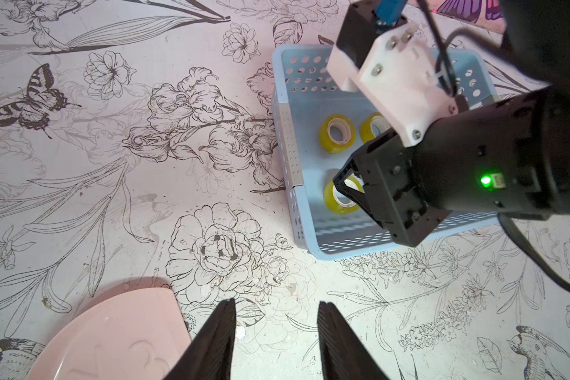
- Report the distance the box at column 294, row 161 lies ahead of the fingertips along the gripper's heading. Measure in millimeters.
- Looks like 130 mm.
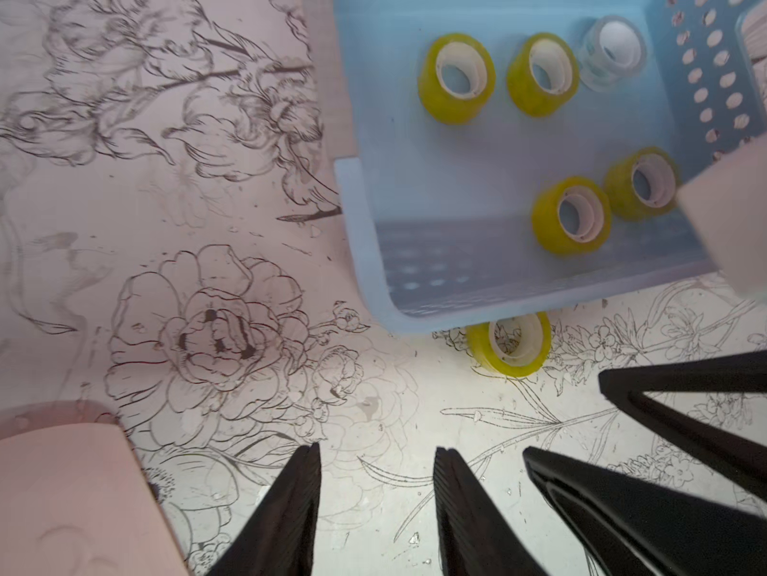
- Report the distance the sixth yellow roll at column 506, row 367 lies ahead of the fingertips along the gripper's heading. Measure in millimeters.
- Looks like 86 mm.
